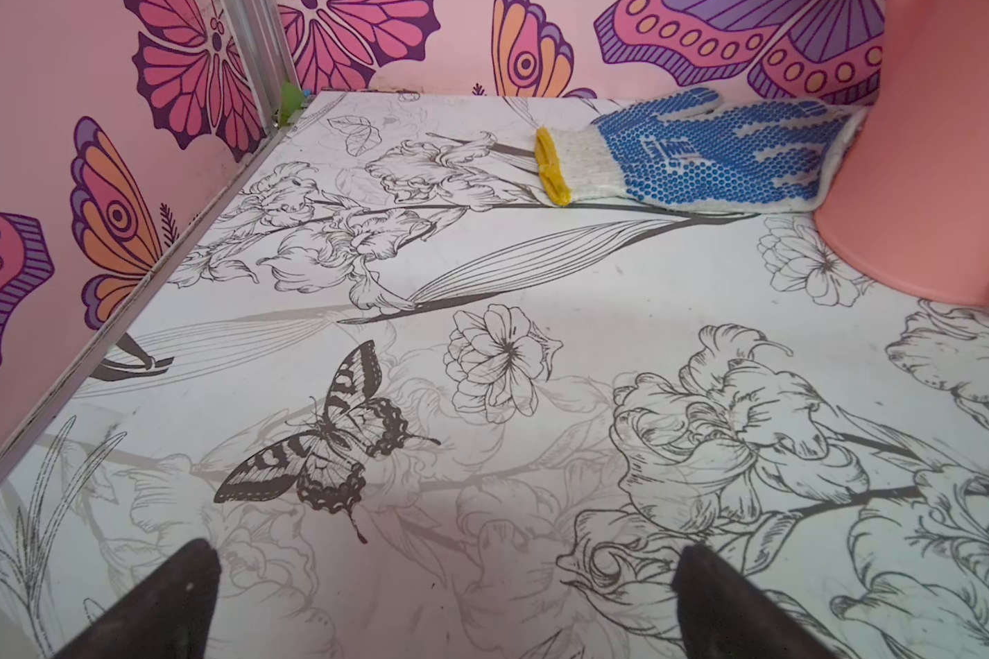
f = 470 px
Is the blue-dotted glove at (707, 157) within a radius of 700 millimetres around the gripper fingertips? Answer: yes
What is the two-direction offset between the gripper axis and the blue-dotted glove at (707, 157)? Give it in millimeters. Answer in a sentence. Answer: Aligning the claw with the blue-dotted glove at (707, 157) in the tool frame takes 169 millimetres right and 31 millimetres up.
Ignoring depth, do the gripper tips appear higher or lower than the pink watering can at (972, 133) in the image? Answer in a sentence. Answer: In the image, the gripper tips appear lower than the pink watering can at (972, 133).
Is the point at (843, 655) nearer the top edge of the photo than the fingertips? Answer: No.
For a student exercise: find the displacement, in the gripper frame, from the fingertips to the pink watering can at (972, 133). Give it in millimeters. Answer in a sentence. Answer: The arm brings its fingertips to the pink watering can at (972, 133) by translating the gripper 207 millimetres right, 61 millimetres up and 131 millimetres forward.
